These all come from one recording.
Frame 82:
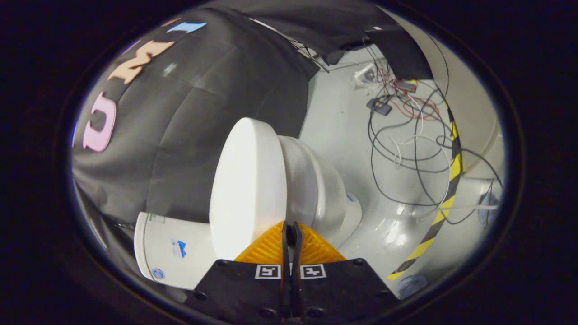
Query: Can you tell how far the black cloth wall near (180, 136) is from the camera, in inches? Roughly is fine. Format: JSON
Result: {"result_in": 18}
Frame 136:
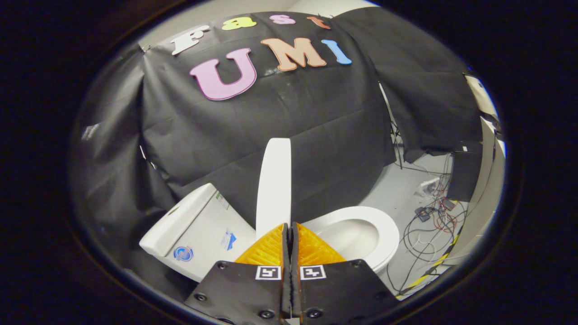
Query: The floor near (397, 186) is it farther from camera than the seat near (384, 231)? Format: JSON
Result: {"result": true}
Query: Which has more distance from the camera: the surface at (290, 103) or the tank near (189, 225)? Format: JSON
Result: {"result": "surface at (290, 103)"}
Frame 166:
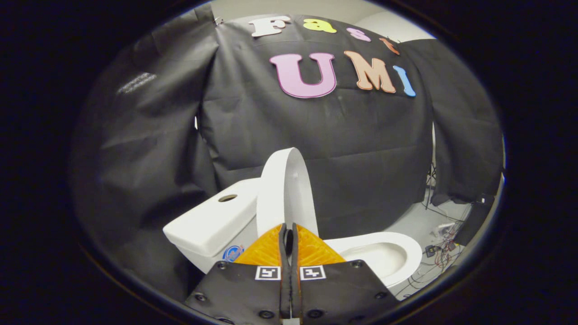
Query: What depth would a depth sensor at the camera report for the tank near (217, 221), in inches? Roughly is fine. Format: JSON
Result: {"result_in": 8}
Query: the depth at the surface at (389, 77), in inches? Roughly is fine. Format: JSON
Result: {"result_in": 22}
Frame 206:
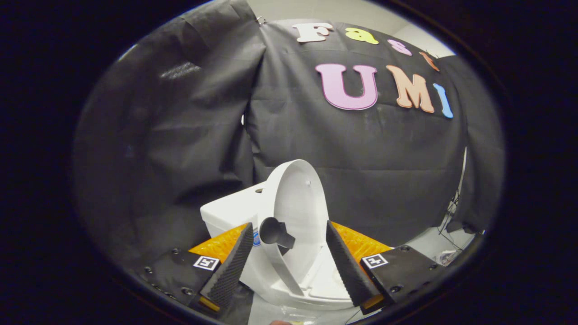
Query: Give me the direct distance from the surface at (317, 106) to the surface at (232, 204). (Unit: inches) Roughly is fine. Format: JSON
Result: {"result_in": 23}
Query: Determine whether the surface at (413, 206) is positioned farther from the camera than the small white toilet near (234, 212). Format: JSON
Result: {"result": true}
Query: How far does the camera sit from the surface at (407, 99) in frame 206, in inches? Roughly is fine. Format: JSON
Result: {"result_in": 20}
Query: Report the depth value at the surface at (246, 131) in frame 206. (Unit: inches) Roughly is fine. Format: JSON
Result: {"result_in": 26}
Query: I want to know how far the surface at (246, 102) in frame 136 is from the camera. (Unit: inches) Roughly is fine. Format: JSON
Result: {"result_in": 22}
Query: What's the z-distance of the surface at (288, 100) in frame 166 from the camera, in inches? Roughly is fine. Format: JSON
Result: {"result_in": 22}
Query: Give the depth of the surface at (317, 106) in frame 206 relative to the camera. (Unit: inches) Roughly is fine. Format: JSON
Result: {"result_in": 24}
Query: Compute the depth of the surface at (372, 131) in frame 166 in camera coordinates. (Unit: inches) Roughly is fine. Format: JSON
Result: {"result_in": 25}
